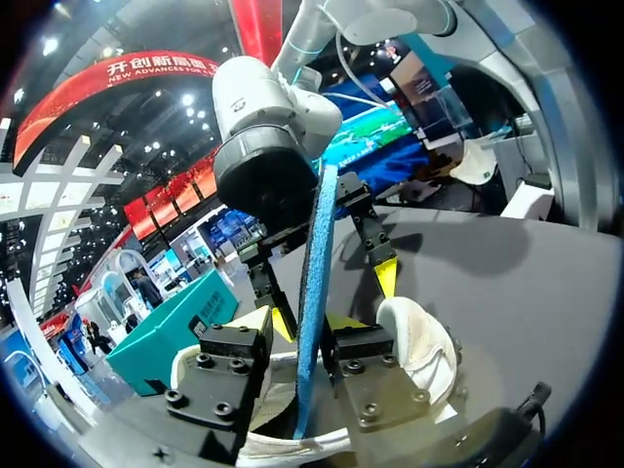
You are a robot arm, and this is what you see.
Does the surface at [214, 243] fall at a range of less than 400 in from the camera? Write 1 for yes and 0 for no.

1

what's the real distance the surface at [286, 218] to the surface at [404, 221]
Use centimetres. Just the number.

41.6

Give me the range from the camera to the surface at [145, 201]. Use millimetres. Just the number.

5661

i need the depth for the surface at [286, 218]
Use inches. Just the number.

7.2

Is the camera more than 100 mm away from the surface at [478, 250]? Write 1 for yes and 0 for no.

1

